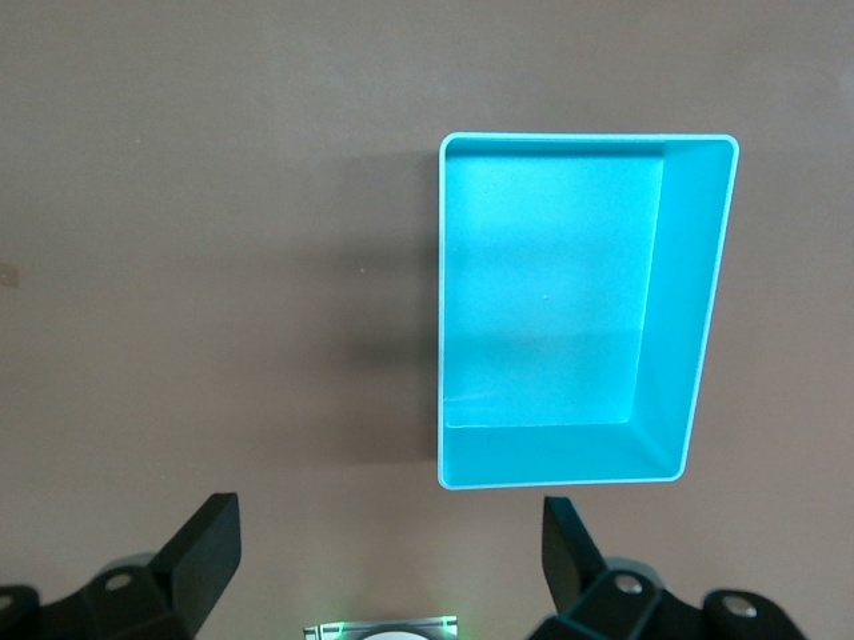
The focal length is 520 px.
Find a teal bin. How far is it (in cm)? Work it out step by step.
Location: (686, 306)
Edges: (439, 311), (711, 313)
Apparent size = sqrt((711 - 439)^2 + (313 - 311)^2) = 272 px
Actual size: about 25.4 cm
Depth = focal length * actual size / apparent size = 520 * 25.4 / 272 = 48.6 cm
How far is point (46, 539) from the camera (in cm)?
59.6
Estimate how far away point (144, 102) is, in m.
0.465
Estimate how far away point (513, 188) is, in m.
0.508
